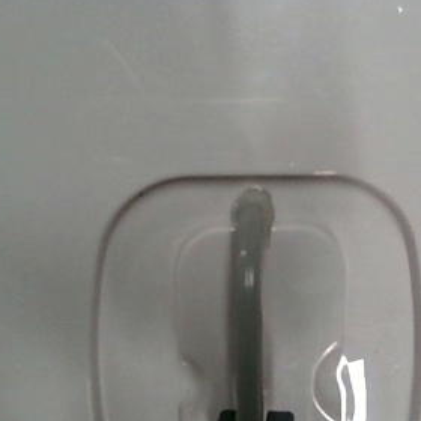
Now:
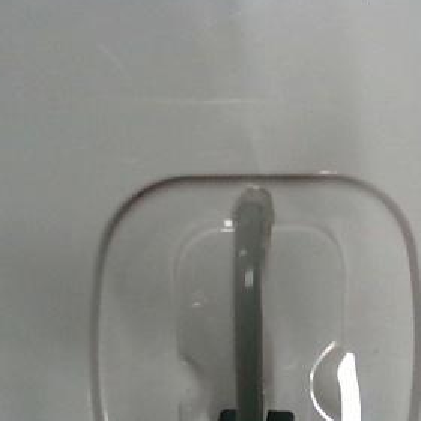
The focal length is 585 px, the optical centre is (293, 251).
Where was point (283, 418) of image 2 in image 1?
on the gripper
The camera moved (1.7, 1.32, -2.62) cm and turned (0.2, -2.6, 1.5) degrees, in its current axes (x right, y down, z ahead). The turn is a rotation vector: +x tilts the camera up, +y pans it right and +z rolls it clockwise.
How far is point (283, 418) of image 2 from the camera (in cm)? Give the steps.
In image 1: it moves with the camera, so can't triangulate
Depth by eye ≈ 15.7 cm
